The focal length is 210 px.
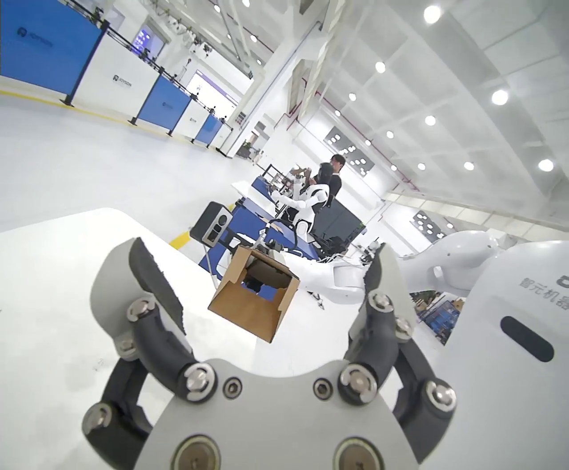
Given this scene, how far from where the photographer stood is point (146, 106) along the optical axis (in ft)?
12.239

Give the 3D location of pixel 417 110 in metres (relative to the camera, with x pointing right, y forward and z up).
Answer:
(3.746, 5.429, 3.473)

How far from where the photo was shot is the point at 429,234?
21.725 ft

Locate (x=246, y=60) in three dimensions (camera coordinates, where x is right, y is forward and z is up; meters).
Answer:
(-0.888, 6.008, 5.282)

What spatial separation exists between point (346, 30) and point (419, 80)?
7.204 ft

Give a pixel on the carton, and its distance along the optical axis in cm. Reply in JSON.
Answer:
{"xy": [254, 306], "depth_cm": 24.1}

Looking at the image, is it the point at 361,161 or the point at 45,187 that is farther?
the point at 361,161

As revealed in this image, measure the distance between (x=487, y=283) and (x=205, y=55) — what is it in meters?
8.172

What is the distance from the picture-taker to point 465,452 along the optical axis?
232mm

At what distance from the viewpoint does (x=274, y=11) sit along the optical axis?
5091 millimetres

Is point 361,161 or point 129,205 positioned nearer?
point 129,205

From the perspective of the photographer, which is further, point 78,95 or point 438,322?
point 438,322

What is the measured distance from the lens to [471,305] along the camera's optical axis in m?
0.318

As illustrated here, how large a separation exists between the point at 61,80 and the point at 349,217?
490.6 cm

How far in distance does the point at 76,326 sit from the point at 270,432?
468 millimetres

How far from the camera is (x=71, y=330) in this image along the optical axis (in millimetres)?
337

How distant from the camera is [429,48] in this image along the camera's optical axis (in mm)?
4051

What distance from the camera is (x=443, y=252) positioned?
44.8 cm
